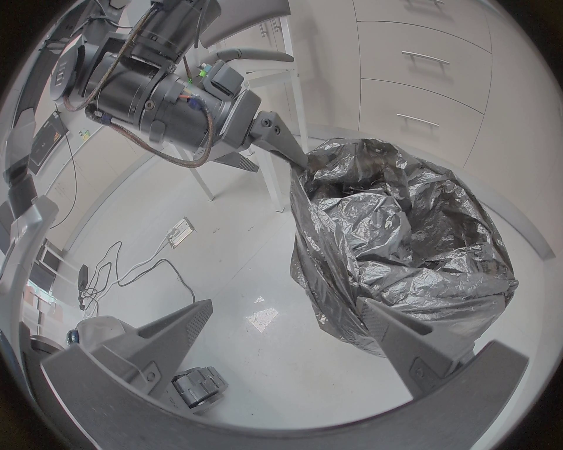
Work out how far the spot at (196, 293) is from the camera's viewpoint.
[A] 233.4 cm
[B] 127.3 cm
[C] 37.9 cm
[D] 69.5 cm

C

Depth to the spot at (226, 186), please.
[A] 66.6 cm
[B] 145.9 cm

A

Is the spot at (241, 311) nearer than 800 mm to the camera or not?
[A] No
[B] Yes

B

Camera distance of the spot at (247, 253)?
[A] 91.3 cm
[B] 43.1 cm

B

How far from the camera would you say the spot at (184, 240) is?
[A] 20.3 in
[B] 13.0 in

A

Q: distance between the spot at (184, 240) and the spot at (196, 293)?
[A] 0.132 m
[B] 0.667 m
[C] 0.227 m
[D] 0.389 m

C

